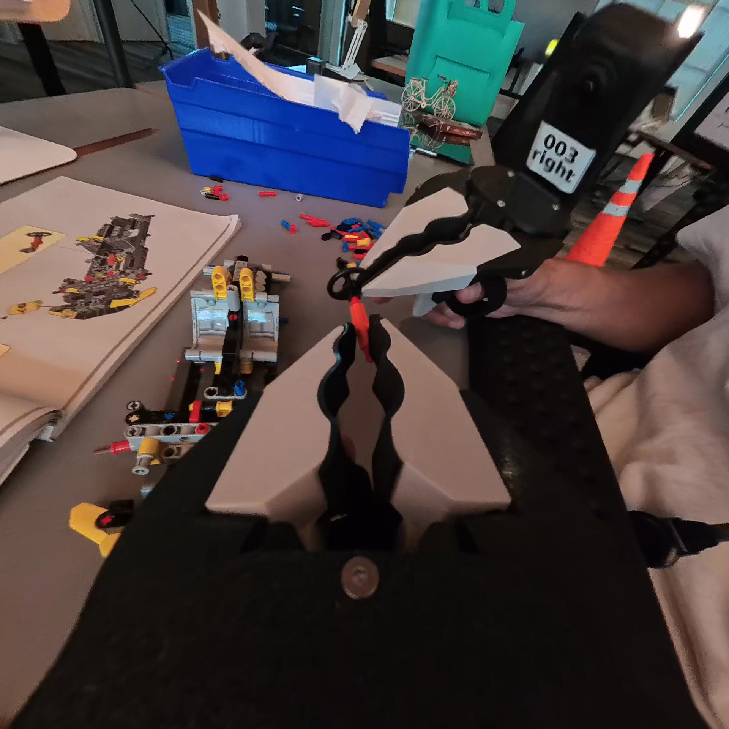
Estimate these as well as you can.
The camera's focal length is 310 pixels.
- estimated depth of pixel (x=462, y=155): 74.7 centimetres
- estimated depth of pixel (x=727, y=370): 21.6 centimetres
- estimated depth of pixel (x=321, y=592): 4.8 centimetres
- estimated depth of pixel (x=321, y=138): 37.8 centimetres
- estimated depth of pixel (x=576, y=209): 307.4 centimetres
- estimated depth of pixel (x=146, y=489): 13.8 centimetres
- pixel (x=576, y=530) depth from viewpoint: 6.0 centimetres
